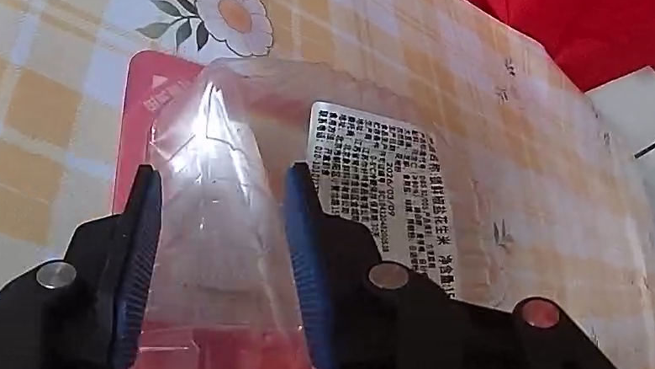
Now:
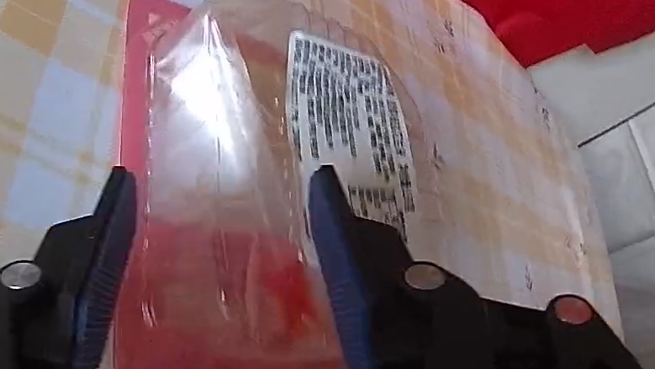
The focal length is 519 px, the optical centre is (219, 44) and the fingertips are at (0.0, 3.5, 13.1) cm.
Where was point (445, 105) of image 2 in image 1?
[508, 166]
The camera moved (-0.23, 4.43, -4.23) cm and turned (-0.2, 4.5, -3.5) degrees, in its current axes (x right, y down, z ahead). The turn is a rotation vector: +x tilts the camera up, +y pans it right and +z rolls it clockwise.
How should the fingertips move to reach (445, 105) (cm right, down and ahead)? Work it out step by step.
In image 1: (508, 166)
Lens distortion: too large to triangulate
Depth by eye ≈ 33.6 cm
Right of the camera ≈ 15.7 cm
Down from the camera ≈ 4.3 cm
From the fingertips = (right, down, depth) - fingertips = (15.7, 4.3, 33.6) - (0.0, 3.5, 13.1) = (15.7, 0.8, 20.5) cm
Would the fingertips close on that exact spot? no
